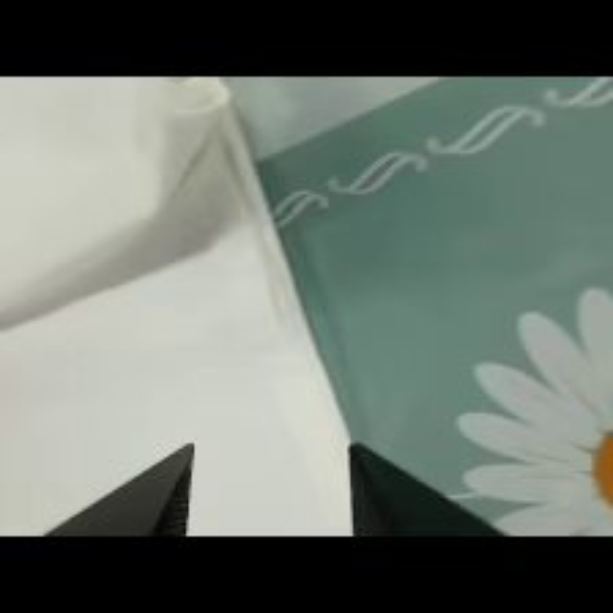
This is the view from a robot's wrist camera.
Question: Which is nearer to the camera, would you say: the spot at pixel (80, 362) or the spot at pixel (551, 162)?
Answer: the spot at pixel (551, 162)

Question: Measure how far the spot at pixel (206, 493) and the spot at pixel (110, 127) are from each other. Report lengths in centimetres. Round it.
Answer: 17 centimeters

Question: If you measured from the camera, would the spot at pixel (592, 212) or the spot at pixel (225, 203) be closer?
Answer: the spot at pixel (592, 212)

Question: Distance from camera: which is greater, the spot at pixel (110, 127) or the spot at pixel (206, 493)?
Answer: the spot at pixel (206, 493)

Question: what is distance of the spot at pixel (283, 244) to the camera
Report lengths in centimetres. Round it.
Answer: 23 centimeters

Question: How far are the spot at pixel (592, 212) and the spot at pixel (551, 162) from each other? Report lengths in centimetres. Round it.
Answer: 2 centimeters

